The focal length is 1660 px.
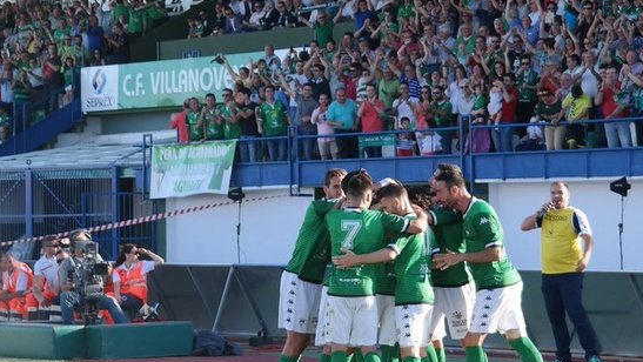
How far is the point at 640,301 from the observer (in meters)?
18.4

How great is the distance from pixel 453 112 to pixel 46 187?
10622 millimetres

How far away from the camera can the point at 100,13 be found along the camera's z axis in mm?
43718

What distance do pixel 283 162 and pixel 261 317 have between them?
10089 mm

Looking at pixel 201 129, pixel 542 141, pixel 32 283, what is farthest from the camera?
pixel 201 129

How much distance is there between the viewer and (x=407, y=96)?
99.4ft

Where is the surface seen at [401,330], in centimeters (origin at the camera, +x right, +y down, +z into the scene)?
(62, 116, 1277)

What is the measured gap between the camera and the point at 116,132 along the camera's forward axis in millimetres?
41140

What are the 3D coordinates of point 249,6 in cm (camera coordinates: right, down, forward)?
(-165, -404, 3851)

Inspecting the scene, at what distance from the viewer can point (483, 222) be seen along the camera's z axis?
42.4ft

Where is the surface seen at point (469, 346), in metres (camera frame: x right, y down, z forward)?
(1.17, 1.31, 13.05)

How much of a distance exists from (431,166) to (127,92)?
12.4 metres

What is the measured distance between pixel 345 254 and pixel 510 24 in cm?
1782

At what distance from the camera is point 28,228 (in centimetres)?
3511

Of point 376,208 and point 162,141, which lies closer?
point 376,208

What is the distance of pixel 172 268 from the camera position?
926 inches

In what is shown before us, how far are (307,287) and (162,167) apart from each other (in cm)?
2047

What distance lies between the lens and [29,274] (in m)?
24.5

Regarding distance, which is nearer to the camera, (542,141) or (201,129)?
(542,141)

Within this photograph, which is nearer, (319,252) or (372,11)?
(319,252)

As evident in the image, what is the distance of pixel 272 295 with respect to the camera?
22.2 m

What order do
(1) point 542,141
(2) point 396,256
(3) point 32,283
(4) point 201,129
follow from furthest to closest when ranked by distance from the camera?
(4) point 201,129 → (1) point 542,141 → (3) point 32,283 → (2) point 396,256

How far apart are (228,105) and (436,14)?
459 cm
